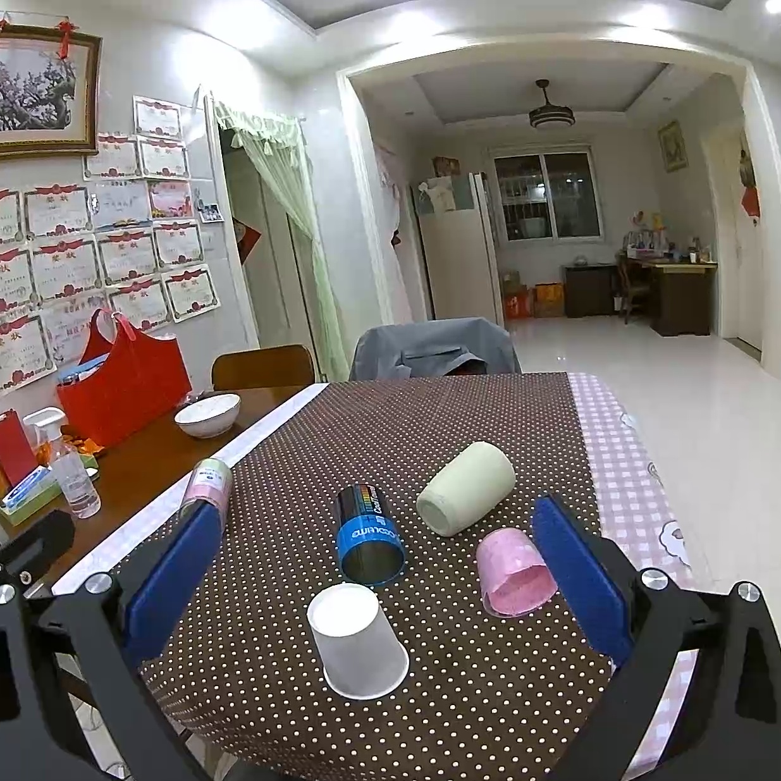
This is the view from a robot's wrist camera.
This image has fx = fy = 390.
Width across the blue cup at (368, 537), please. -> 6.5 centimetres
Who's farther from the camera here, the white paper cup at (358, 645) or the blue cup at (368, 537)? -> The blue cup
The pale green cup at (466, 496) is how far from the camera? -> 39.6 centimetres
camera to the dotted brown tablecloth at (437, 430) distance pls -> 67.6 centimetres
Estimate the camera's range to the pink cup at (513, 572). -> 28.1 centimetres
